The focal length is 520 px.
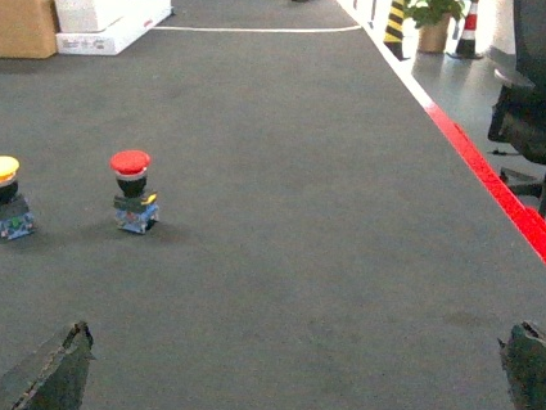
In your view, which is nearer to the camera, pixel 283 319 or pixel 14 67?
pixel 283 319

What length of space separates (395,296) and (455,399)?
0.11 meters

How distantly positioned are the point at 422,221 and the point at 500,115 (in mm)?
1533

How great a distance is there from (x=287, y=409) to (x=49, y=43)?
41.59 inches

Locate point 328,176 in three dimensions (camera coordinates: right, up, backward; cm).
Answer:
(7.0, 3.6, -67.0)

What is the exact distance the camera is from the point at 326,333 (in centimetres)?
41.1

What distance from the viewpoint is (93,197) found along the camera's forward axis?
593mm

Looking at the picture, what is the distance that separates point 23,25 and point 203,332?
0.96 meters

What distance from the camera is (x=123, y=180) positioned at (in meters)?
0.50

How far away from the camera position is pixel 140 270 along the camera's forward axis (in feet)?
1.55

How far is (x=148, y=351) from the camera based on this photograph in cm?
38.5

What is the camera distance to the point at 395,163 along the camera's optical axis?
0.72 metres

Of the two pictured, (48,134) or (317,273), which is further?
(48,134)

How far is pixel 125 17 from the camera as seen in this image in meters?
1.30

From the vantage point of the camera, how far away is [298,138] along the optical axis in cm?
78.5

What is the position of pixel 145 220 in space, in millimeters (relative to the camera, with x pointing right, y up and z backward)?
(-129, -16, -519)

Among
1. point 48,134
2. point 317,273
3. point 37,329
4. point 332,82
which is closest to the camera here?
point 37,329

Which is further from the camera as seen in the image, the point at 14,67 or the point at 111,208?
the point at 14,67

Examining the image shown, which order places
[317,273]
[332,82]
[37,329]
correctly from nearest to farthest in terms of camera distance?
1. [37,329]
2. [317,273]
3. [332,82]

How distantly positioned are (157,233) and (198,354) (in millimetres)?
178

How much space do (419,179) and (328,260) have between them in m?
0.24

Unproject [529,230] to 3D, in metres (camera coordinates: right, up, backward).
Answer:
(0.280, -0.029, -0.576)

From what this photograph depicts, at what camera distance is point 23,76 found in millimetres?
1014
